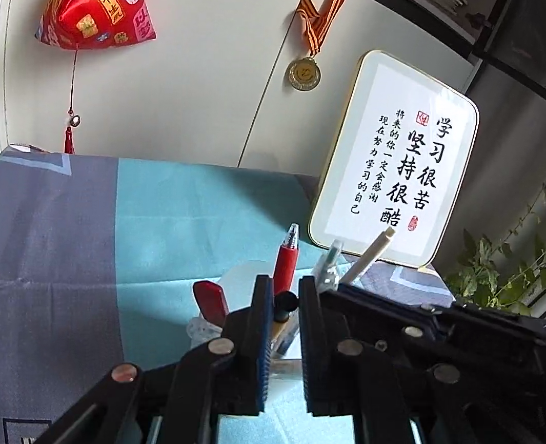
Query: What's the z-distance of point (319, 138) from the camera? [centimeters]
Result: 68.9 cm.
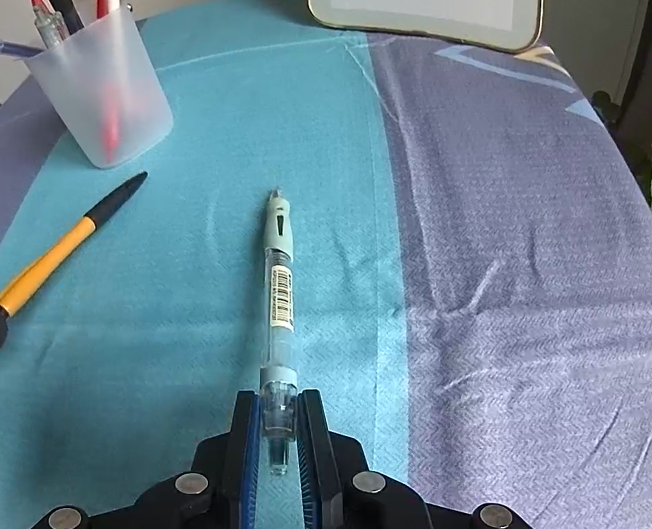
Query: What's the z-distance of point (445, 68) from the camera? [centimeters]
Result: 26.4 cm.
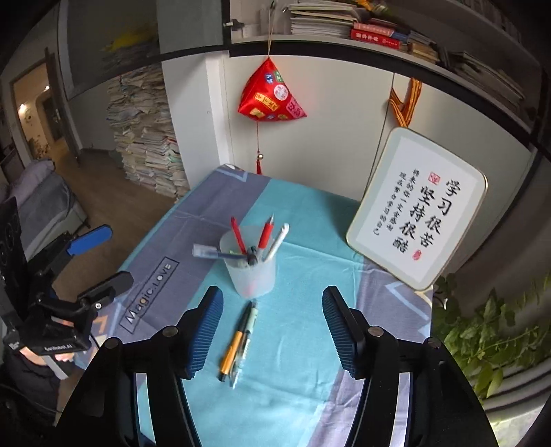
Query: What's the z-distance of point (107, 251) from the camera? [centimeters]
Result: 101.4 cm.
